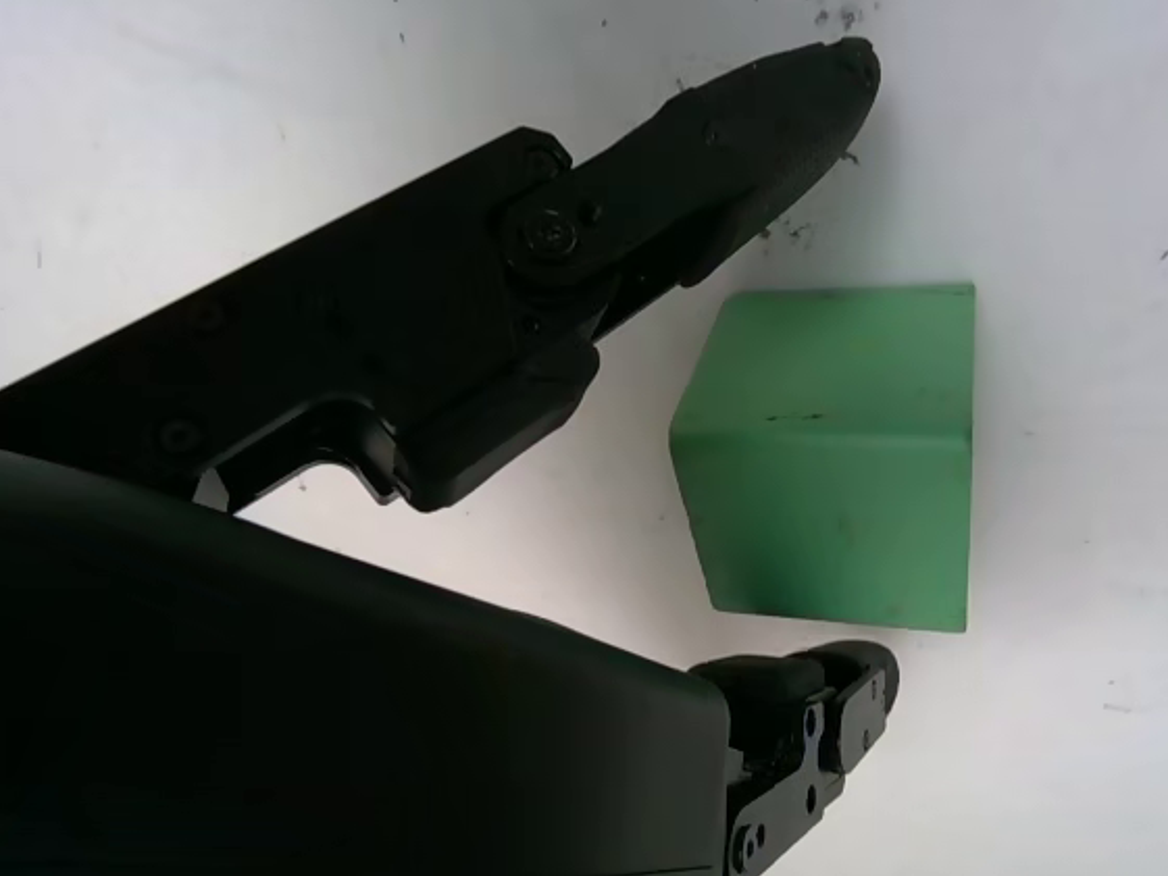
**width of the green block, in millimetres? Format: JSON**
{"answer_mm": 49}

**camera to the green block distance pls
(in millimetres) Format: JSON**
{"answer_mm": 134}

